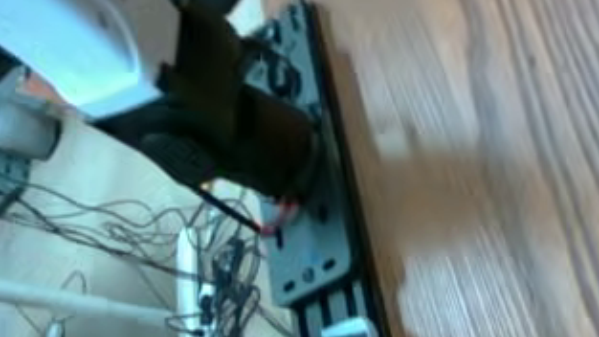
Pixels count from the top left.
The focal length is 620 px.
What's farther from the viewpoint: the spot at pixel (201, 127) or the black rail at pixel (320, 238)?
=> the black rail at pixel (320, 238)
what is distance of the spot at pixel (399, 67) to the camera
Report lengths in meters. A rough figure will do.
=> 0.41 meters
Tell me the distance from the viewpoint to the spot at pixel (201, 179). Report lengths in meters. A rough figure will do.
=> 0.34 meters
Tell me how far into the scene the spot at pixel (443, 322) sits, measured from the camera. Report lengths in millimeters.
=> 331 millimeters
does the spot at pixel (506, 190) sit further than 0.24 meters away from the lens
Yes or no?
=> yes
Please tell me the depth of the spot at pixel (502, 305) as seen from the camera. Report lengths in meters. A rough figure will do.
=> 0.31 meters
